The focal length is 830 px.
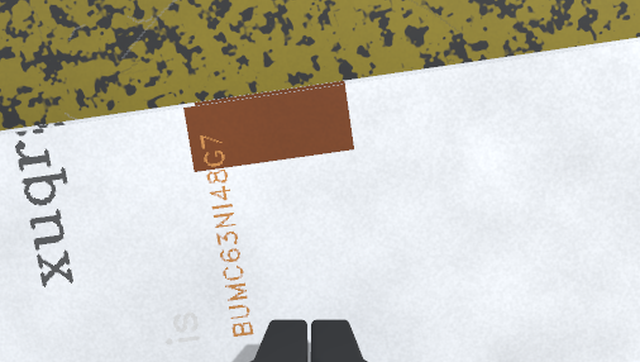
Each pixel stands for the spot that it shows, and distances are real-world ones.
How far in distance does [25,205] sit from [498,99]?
103 mm

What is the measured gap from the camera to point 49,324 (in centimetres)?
18.2

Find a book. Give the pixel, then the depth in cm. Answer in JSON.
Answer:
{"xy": [310, 218], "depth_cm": 17.6}

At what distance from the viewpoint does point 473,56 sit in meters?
0.184

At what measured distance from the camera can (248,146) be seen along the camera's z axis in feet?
0.571

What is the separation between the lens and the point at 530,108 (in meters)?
0.171

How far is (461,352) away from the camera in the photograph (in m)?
0.181

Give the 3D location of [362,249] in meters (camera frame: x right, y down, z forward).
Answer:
(0.009, 0.015, 0.177)

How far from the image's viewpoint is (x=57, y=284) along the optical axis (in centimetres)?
18.0

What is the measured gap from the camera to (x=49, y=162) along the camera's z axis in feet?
0.576

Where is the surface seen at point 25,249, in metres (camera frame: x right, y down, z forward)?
(-0.064, 0.015, 0.179)

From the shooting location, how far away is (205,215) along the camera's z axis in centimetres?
17.7
